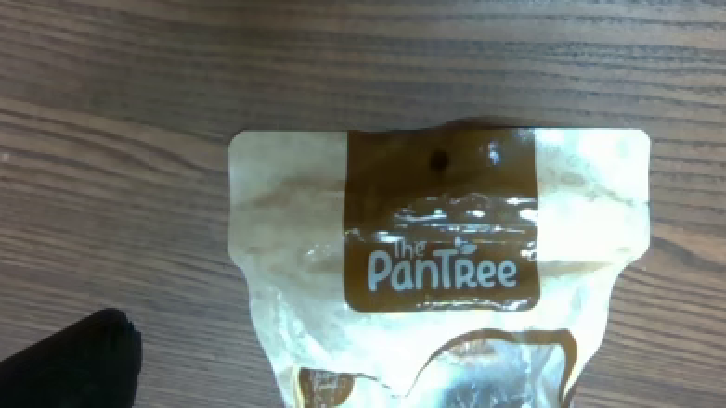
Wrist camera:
How far should you strafe to line up with the beige PanTree pouch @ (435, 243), in millimeters? No need to be exact. Write numbers in words. -> Left: four millimetres.
Tell me whether the jaws would still fall short of the beige PanTree pouch once pushed 77 millimetres along their axis. -> Yes.
